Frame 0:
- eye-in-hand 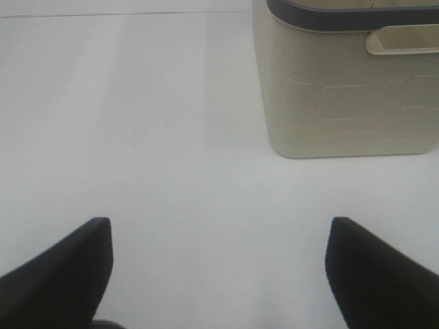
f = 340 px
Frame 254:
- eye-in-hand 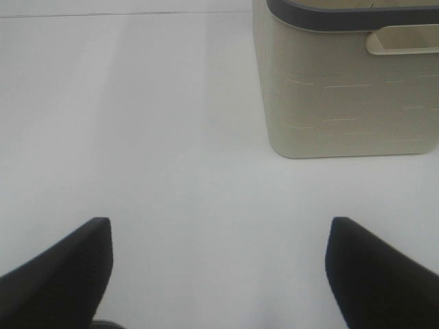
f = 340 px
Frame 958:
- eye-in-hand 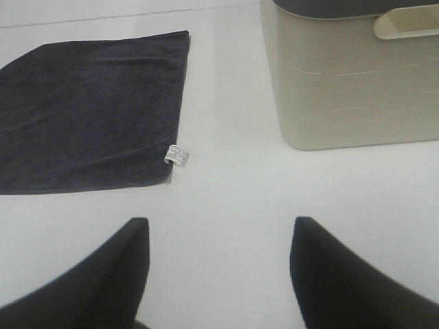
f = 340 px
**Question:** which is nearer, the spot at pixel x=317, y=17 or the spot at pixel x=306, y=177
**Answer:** spot at pixel x=317, y=17

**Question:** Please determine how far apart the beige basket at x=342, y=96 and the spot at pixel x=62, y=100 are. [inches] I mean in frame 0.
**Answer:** 16.8

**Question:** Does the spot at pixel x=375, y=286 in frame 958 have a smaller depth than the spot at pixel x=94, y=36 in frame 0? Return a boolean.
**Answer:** True

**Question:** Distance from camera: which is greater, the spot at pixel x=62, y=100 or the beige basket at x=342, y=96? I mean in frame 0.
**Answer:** spot at pixel x=62, y=100

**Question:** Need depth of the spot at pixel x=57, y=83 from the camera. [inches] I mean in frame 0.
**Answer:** 22.9

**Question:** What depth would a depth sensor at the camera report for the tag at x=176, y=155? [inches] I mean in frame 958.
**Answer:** 18.7

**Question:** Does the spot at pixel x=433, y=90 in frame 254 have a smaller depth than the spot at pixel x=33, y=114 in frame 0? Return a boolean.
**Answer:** True

